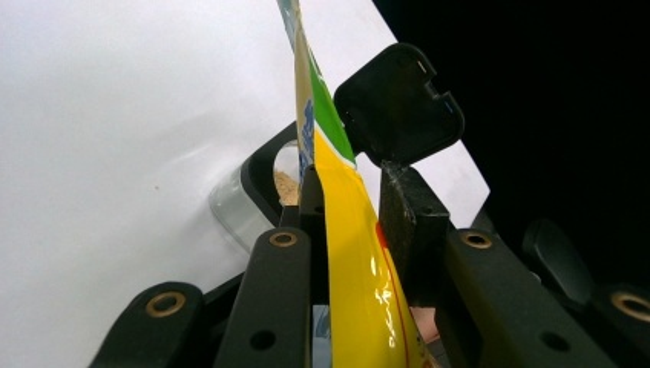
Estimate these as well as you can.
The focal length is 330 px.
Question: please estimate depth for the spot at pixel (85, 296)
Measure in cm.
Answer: 20.0 centimetres

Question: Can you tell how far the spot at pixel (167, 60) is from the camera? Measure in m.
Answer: 0.273 metres

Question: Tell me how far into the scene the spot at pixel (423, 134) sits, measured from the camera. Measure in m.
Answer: 0.215 metres

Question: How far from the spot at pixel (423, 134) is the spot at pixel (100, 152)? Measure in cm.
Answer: 21.8 centimetres

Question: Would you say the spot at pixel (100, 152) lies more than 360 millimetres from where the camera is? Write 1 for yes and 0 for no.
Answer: 0

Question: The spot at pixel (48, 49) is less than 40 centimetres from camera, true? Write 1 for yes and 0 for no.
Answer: 1

